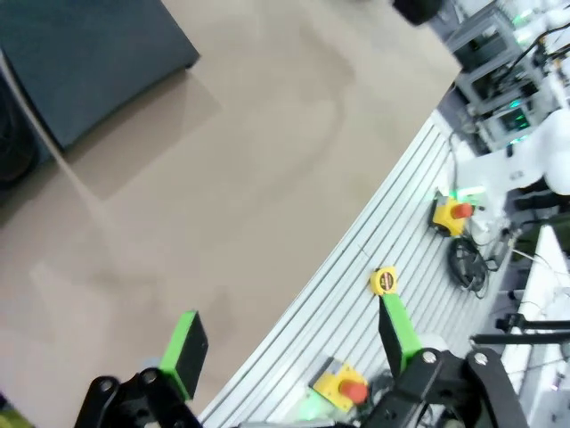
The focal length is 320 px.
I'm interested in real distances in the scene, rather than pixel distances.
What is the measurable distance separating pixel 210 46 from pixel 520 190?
290.7cm

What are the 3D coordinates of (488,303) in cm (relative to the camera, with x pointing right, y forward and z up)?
(60.6, 82.1, -25.2)

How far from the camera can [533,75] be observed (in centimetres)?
155.5

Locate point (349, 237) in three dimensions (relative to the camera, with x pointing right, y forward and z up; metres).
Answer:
(0.130, 0.663, -0.037)

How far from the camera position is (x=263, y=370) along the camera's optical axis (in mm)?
542

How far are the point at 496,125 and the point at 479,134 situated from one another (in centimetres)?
25.5

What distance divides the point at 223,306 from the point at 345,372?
29.2 cm

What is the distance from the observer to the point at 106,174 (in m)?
0.37

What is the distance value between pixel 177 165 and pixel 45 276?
226mm

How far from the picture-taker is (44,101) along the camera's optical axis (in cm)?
27.7

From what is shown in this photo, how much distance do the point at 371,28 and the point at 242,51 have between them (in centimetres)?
34.3

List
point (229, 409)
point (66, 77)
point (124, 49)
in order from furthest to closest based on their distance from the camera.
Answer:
1. point (229, 409)
2. point (124, 49)
3. point (66, 77)

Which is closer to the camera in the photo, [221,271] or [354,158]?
[221,271]

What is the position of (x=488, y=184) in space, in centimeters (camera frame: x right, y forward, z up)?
(52.7, 73.0, 9.3)

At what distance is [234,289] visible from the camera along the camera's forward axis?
0.41m

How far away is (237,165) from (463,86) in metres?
2.41

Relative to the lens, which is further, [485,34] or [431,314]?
[485,34]

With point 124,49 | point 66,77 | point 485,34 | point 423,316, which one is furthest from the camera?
point 485,34

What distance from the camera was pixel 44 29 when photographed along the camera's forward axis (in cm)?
26.2

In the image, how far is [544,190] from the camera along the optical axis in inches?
84.30

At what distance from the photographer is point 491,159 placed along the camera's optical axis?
2.346 feet

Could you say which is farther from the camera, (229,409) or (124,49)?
(229,409)

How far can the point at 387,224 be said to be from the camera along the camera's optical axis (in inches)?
28.05
